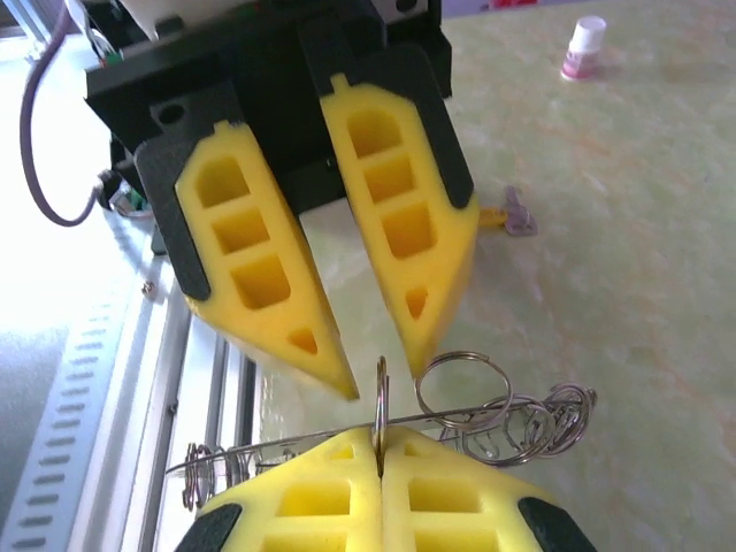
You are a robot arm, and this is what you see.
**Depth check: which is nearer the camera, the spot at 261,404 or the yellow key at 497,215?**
The spot at 261,404

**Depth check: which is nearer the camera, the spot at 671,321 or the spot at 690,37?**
The spot at 671,321

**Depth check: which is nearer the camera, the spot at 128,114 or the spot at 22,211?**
The spot at 128,114

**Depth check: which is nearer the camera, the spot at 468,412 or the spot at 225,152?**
The spot at 225,152

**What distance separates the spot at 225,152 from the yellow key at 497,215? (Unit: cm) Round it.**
28 centimetres

